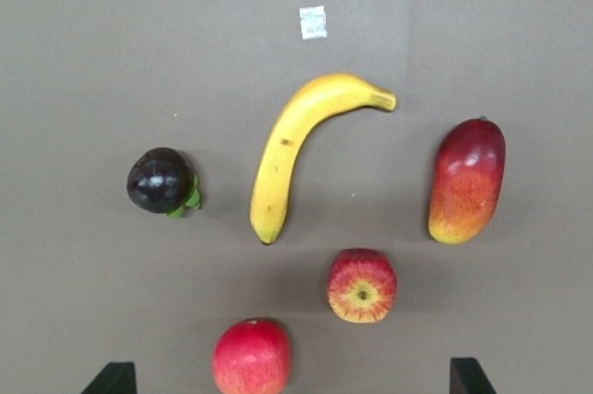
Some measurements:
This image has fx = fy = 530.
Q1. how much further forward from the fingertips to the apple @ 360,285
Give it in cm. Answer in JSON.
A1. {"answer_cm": 31.7}

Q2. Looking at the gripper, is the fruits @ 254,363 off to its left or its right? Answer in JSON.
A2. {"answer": "left"}

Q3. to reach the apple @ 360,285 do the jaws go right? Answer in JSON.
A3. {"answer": true}

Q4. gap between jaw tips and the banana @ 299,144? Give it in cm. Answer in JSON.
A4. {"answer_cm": 34.6}

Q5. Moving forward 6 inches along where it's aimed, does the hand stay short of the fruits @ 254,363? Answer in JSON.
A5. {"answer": true}

